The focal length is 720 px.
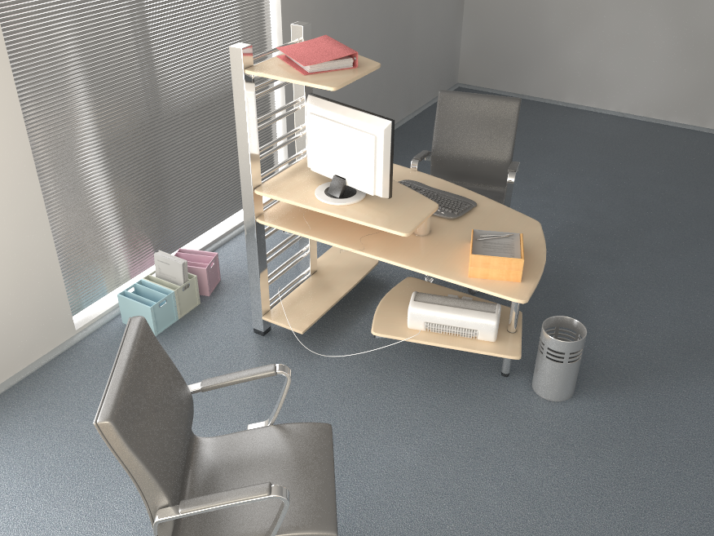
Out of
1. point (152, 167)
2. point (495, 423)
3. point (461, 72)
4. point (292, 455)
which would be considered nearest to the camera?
point (292, 455)

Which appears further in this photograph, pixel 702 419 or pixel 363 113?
pixel 702 419

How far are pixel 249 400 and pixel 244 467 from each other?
1.06m

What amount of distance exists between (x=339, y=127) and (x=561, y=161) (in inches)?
128

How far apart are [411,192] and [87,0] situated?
1.81 metres

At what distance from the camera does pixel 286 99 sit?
5.02 metres

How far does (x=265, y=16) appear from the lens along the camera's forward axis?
4674mm

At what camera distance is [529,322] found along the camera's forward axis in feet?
13.4

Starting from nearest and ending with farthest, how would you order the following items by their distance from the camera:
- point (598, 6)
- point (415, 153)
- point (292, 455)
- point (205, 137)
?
point (292, 455)
point (205, 137)
point (415, 153)
point (598, 6)

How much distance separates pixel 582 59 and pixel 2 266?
5542 millimetres

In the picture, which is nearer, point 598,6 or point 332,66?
point 332,66

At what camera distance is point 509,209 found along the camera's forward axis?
3.68m

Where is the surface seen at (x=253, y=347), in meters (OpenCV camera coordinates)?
(-0.55, 0.43, 3.88)

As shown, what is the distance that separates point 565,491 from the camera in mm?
3067

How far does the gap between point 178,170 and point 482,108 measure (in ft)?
6.08

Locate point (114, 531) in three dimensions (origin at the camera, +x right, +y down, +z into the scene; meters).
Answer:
(-0.96, 1.05, 2.89)

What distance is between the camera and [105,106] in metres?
3.75

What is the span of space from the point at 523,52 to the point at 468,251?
450 cm

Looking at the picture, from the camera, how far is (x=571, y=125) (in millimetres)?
6711

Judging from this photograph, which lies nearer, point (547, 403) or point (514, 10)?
point (547, 403)

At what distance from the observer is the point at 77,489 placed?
10.1ft

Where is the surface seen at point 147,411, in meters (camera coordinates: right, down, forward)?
(-0.62, 0.43, 2.16)

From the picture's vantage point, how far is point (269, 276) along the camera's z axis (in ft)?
12.8
